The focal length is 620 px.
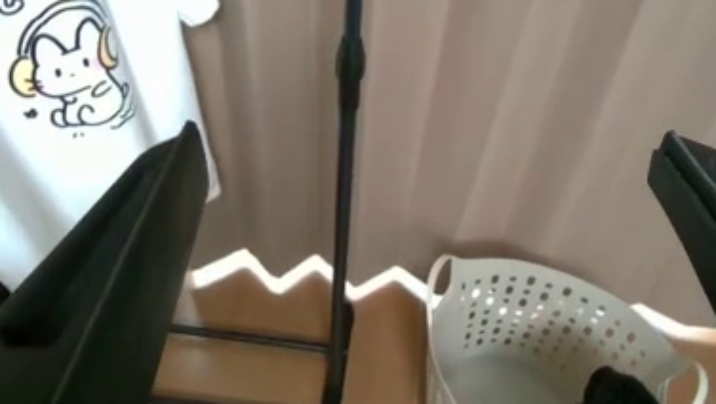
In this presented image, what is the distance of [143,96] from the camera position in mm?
926

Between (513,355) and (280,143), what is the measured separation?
0.687m

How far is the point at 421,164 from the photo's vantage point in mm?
1257

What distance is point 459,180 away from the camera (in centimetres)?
121.2

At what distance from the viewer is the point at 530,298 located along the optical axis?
1.238 m

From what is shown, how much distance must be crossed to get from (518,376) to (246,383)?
59.0cm

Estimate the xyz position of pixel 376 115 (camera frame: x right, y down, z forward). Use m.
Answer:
(0.034, -0.155, 1.088)

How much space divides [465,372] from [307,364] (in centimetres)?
34.6

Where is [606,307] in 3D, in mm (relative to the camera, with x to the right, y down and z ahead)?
(477, 201, 1162)

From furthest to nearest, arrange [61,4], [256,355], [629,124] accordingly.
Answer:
[256,355], [629,124], [61,4]

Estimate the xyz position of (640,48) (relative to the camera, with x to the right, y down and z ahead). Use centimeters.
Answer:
(44.3, -24.0, 93.0)

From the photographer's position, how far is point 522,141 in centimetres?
112.1

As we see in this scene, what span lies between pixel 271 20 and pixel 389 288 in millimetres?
777

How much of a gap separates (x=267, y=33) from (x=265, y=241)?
1.778 feet

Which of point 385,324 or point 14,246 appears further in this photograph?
point 385,324

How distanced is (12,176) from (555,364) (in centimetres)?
108.3

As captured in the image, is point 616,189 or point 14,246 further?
point 616,189

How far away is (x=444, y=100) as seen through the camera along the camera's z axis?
1.117 metres

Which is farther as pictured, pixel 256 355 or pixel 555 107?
pixel 256 355

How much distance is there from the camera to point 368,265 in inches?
57.57

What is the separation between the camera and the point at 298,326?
1.441 meters

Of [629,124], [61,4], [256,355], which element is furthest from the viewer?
[256,355]

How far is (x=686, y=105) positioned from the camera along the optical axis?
1.002m
